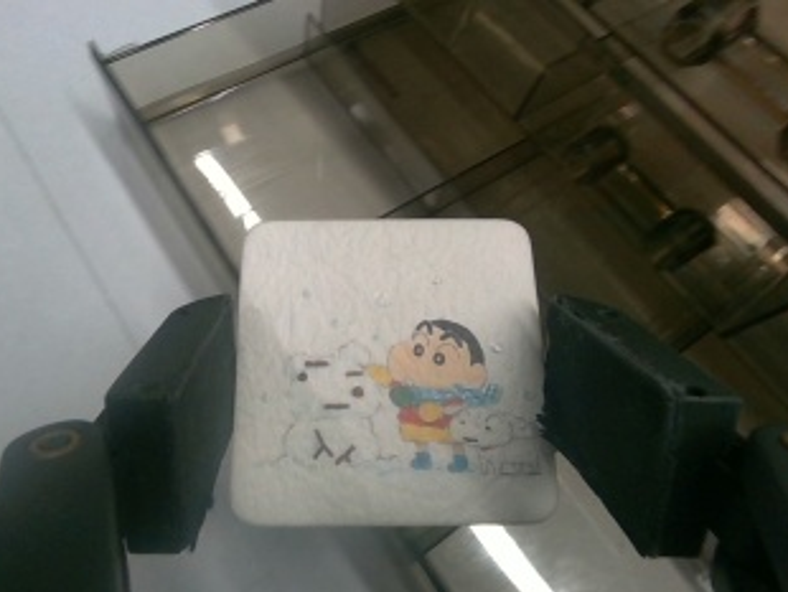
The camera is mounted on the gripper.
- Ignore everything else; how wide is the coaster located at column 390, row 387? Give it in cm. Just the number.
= 4.8
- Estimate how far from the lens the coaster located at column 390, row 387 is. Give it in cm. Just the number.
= 8.6
